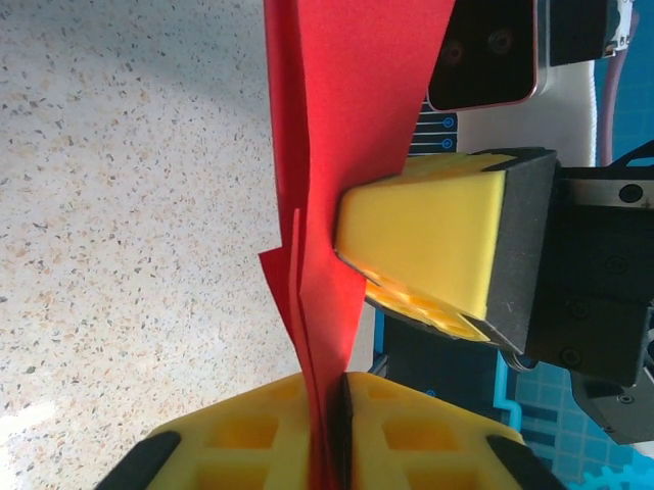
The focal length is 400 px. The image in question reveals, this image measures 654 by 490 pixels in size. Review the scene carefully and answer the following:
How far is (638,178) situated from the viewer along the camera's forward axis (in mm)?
121

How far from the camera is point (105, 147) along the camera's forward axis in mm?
208

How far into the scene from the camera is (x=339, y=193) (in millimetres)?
88

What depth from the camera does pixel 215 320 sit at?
11.83 inches

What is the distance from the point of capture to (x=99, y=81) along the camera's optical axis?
0.664ft

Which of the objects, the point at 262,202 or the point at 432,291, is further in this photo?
the point at 262,202

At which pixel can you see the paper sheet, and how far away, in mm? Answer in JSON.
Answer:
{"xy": [348, 121], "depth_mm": 84}

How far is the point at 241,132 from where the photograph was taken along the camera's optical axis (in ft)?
1.026

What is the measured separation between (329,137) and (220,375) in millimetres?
273

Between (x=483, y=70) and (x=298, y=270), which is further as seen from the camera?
(x=483, y=70)

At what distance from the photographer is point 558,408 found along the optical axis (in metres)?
0.606

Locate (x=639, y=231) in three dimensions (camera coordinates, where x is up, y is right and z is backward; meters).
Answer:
(0.004, 0.093, -0.117)

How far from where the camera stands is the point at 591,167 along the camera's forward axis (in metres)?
0.133

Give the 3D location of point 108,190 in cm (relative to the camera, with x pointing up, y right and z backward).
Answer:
(2.9, -11.7, -21.2)

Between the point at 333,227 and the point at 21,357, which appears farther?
the point at 21,357

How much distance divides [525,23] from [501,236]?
0.282ft
